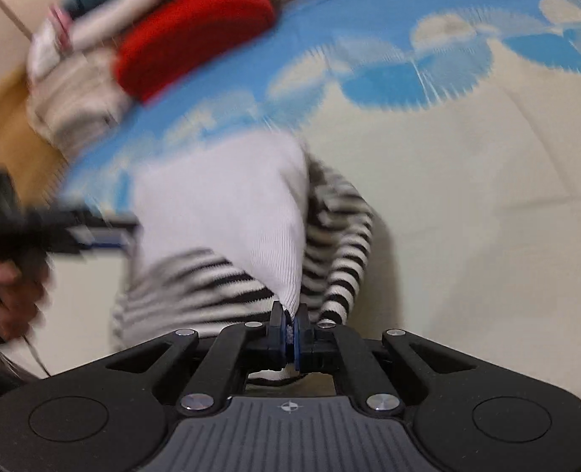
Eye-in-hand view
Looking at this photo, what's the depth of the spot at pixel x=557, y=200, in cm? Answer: approx. 21.5 centimetres
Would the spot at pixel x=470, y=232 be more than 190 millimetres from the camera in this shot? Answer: yes
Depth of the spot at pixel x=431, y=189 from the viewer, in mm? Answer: approx. 296 millimetres
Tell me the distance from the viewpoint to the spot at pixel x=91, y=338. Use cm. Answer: approx. 45.2 centimetres
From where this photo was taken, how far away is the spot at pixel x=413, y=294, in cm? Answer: approx. 25.0 centimetres
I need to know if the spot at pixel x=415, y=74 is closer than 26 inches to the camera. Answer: yes
